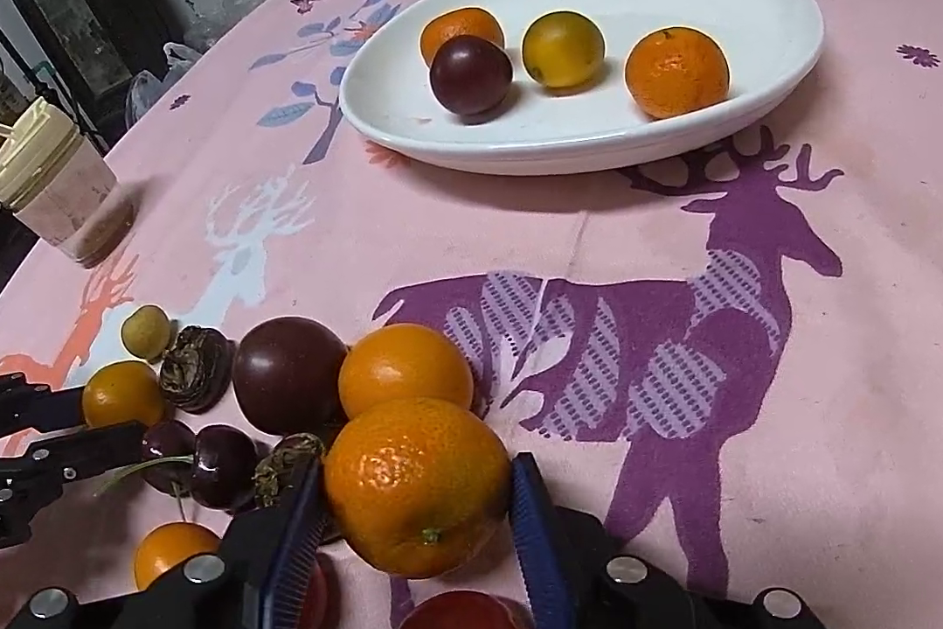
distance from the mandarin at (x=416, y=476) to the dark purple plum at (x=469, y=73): 19 centimetres.
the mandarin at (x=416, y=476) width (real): 4 centimetres.
